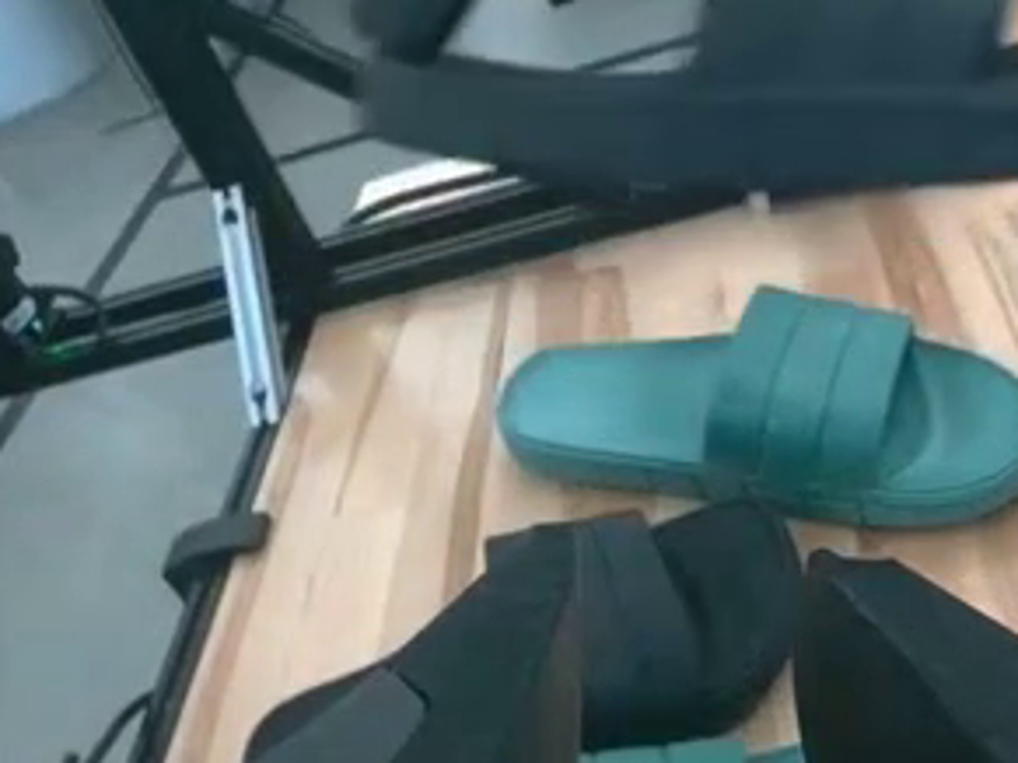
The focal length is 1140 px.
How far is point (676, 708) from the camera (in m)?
0.41
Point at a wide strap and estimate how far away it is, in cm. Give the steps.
Pixel: (820, 348)
Edges: (720, 369), (886, 414)
Apparent size = sqrt((886 - 720)^2 + (414 - 369)^2) = 172 px
True size ≈ 7.1 cm
Distance from the camera = focal length * true size / apparent size = 1140 * 7.1 / 172 = 47.1 cm
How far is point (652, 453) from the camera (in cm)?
52.0
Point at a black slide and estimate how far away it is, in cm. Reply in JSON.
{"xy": [687, 579], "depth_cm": 45.5}
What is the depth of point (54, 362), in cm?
83.1
